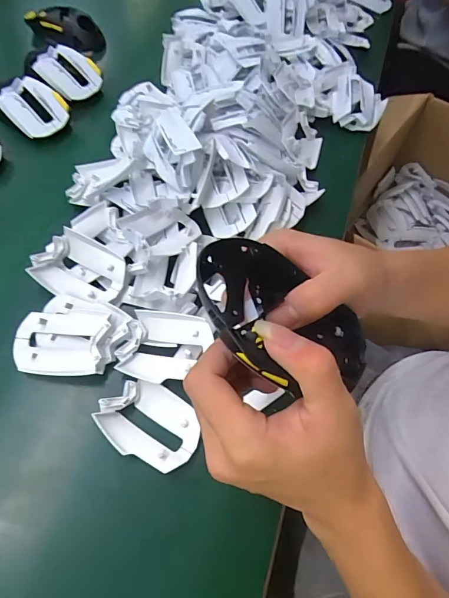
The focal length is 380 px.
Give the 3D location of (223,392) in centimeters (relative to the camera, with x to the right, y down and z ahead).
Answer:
(-0.1, 4.7, 19.1)

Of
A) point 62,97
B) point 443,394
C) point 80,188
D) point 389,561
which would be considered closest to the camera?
point 389,561

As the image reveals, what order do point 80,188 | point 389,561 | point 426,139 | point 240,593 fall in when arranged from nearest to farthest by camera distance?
point 389,561
point 240,593
point 80,188
point 426,139

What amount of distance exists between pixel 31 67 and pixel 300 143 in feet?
1.167

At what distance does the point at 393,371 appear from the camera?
1.418 feet

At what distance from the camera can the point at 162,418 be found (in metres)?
0.323

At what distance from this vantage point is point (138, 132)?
447 millimetres

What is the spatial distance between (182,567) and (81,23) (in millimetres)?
655

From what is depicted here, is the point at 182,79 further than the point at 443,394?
Yes

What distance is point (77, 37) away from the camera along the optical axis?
546 mm

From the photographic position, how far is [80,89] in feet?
1.593

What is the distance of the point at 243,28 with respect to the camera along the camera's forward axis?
0.541 m

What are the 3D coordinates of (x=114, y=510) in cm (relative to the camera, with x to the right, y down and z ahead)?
(-8.3, 16.0, 29.0)

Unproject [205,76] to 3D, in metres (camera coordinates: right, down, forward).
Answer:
(-0.025, -0.294, 0.504)

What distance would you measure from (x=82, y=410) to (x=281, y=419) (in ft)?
0.653

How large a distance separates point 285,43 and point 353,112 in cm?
16.3

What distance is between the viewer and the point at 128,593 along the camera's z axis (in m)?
0.275

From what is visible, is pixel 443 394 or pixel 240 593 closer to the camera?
pixel 240 593

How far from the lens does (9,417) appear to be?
1.048 ft

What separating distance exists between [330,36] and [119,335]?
1.801ft

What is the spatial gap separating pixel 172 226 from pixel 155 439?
207mm

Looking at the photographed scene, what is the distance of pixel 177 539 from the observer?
0.291 metres
